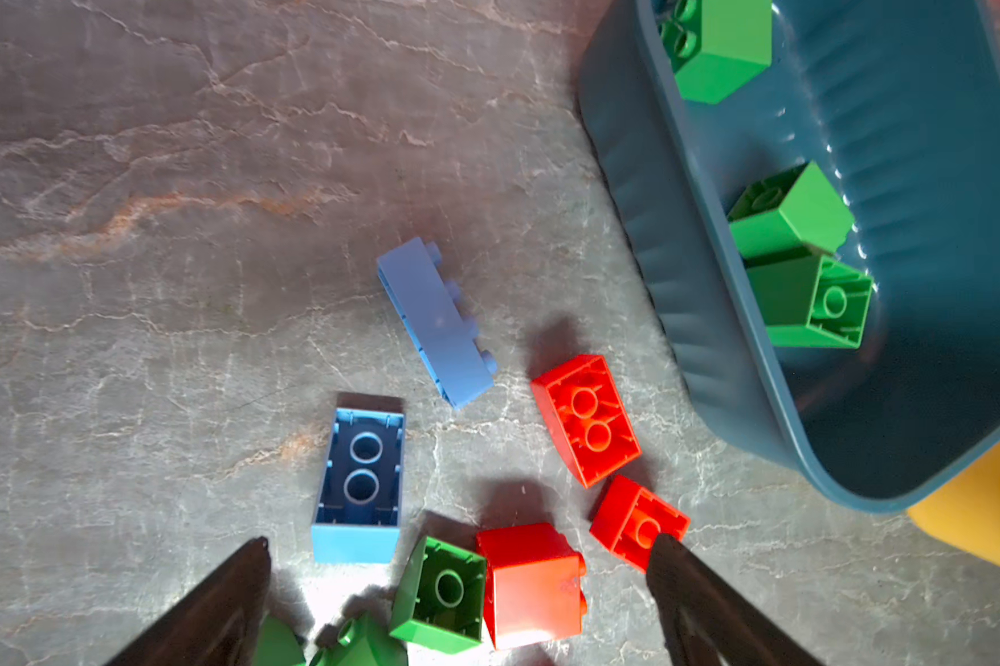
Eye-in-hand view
Q: Before grasping, in my camera's picture, do I need to go up or down to point straight at the green brick at pixel (442,587)?
A: down
Q: What lateral offset do the fingertips have to make up to be aligned with the green brick at pixel (442,587)?
A: left: 0.6 centimeters
Q: How far do I need to slide sideways to line up with the green square at pixel (788,212)?
A: right: 15.7 centimeters
Q: Work out how far the gripper fingertips are from the blue brick at pixel (461,368).
A: 7.2 centimeters
Q: I need the approach-axis distance from the fingertips to the green brick at pixel (442,587).
A: 4.5 centimeters
Q: How far ahead of the fingertips, along the approach axis, is the green square at pixel (788,212)?
A: 12.3 centimeters
